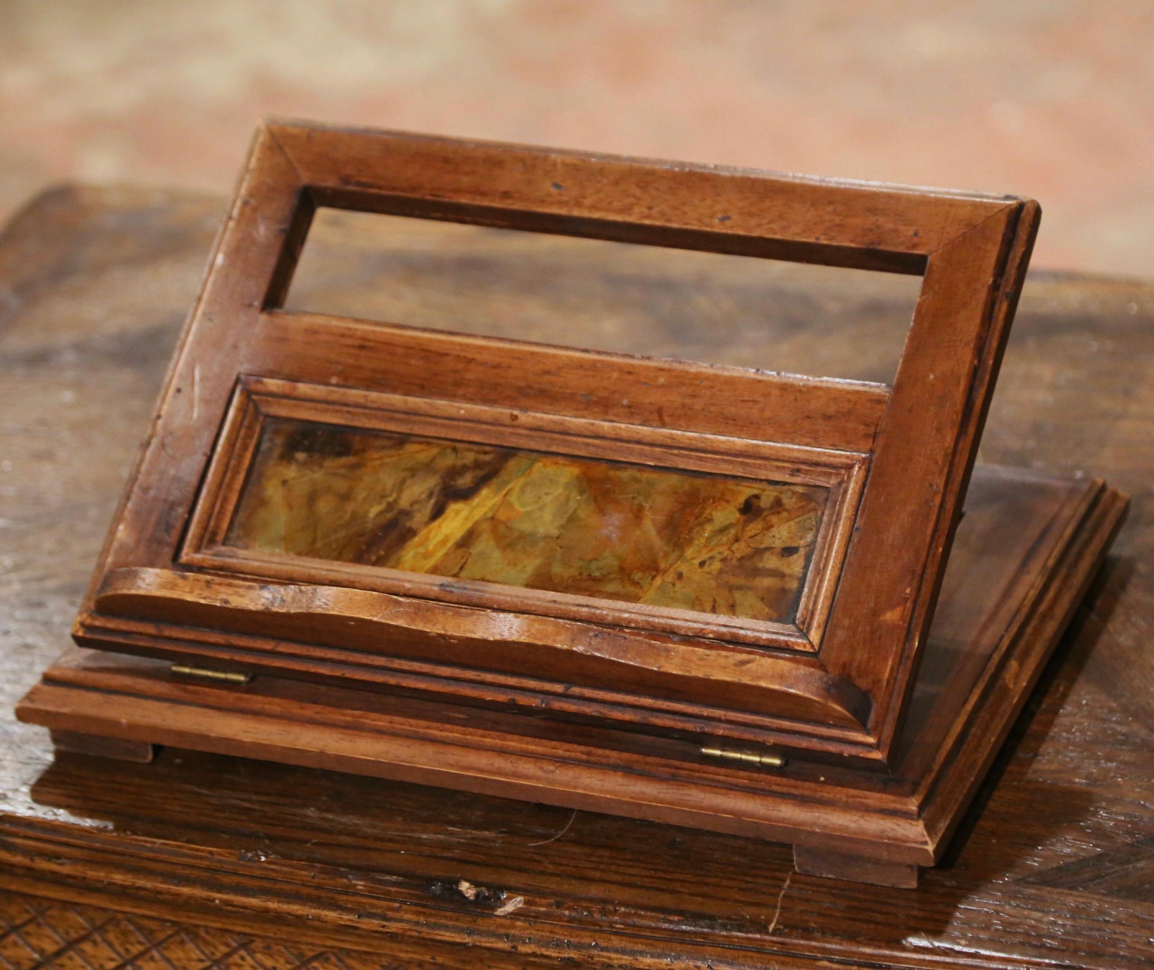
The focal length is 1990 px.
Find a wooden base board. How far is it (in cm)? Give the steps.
Location: (672, 769)
Edges: (17, 713), (1035, 680)
Apparent size = sqrt((1035 - 17)**2 + (713 - 680)**2) = 1019 px
Real size ~ 36.8 cm
Depth = focal length * real size / apparent size = 1990 * 36.8 / 1019 = 71.9 cm
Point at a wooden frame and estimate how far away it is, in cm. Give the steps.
Location: (602, 407)
Edges: (159, 407), (969, 449)
Apparent size = sqrt((969 - 159)**2 + (449 - 407)**2) = 811 px
Real size ~ 29.0 cm
Depth = focal length * real size / apparent size = 1990 * 29.0 / 811 = 71.2 cm
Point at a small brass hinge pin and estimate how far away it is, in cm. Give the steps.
Location: (745, 757)
Edges: (702, 750), (785, 763)
Apparent size = sqrt((785 - 702)**2 + (763 - 750)**2) = 84 px
Real size ~ 2.9 cm
Depth = focal length * real size / apparent size = 1990 * 2.9 / 84 = 68.7 cm
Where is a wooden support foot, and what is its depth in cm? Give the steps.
Location: (855, 868)
Edges: (794, 858), (916, 878)
Apparent size = sqrt((916 - 794)**2 + (878 - 858)**2) = 124 px
Real size ~ 4.3 cm
Depth = focal length * real size / apparent size = 1990 * 4.3 / 124 = 69.0 cm
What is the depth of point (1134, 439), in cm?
91.0
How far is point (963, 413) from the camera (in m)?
0.678
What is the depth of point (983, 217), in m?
0.693
